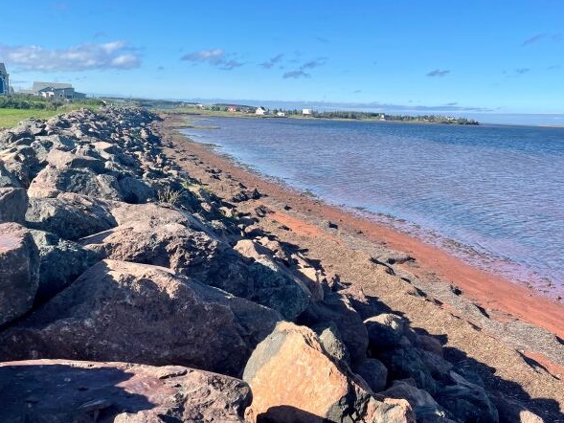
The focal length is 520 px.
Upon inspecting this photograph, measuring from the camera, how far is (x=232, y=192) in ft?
95.2

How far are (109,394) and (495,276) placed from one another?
1643 centimetres

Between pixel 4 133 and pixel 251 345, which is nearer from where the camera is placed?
pixel 251 345

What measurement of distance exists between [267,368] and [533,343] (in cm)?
1018

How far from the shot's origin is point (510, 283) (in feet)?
57.2

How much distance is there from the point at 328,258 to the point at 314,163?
33.9 metres

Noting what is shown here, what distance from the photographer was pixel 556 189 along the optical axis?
3967 cm

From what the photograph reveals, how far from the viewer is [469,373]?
1000cm

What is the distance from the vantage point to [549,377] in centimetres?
1080

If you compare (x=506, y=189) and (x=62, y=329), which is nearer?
(x=62, y=329)

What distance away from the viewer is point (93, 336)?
556 centimetres

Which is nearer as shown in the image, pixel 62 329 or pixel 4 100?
pixel 62 329

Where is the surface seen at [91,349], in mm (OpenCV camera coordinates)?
(-1989, 1447, 5560)

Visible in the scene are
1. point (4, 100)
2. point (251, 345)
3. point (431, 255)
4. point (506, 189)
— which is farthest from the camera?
point (4, 100)

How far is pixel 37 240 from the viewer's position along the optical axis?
6.44 m

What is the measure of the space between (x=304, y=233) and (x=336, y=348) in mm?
15171

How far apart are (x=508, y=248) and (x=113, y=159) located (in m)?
16.6

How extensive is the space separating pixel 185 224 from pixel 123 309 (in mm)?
3225

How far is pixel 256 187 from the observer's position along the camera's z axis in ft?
110

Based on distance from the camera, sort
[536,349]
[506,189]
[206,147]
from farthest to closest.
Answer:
1. [206,147]
2. [506,189]
3. [536,349]

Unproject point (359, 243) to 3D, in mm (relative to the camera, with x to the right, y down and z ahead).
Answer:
(3174, 1308, 21039)

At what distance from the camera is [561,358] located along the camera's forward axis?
12145mm

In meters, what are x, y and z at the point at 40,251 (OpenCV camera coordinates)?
(-2.85, 0.47, 6.29)
